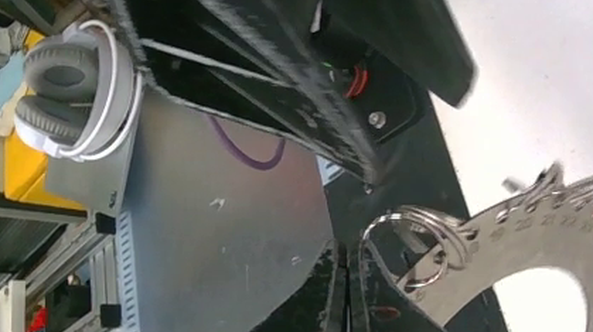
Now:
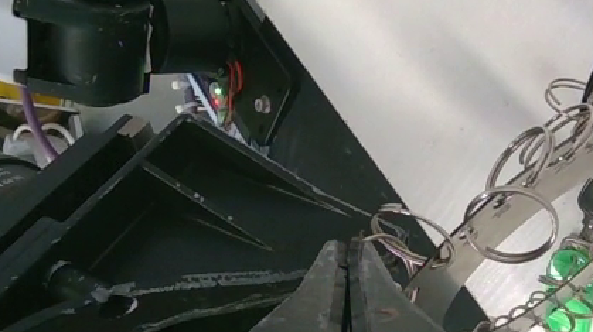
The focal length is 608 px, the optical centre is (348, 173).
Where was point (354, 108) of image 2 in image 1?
[470, 162]
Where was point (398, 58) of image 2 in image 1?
[535, 142]
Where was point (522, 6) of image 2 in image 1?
out of view
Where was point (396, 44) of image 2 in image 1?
[538, 130]
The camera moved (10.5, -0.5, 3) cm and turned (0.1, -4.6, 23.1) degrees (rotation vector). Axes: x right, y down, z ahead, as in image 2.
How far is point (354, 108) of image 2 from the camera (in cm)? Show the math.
Match in image 1: (470, 162)
Lens distortion: small
With the camera's turn undone = (470, 162) rotated by (-0.1, 4.6, -23.1) degrees = (506, 105)
Parallax in x = 506 - 354 = 152 px
Pixels from centre = 506 - 348 = 158 px
Depth = (focal length × move right - pixels from centre × move ahead) / parallax = (608 × 10.5 - 158 × 3) / 152 = (6384 - 474) / 152 = 5910 / 152 = 38.9 cm
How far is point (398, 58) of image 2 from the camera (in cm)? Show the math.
Match in image 1: (535, 142)
Lens distortion: small
With the camera's turn undone = (535, 142) rotated by (-0.1, 4.6, -23.1) degrees = (560, 60)
Parallax in x = 560 - 398 = 162 px
Pixels from centre = 560 - 348 = 212 px
Depth = (focal length × move right - pixels from centre × move ahead) / parallax = (608 × 10.5 - 212 × 3) / 162 = (6384 - 636) / 162 = 5748 / 162 = 35.5 cm
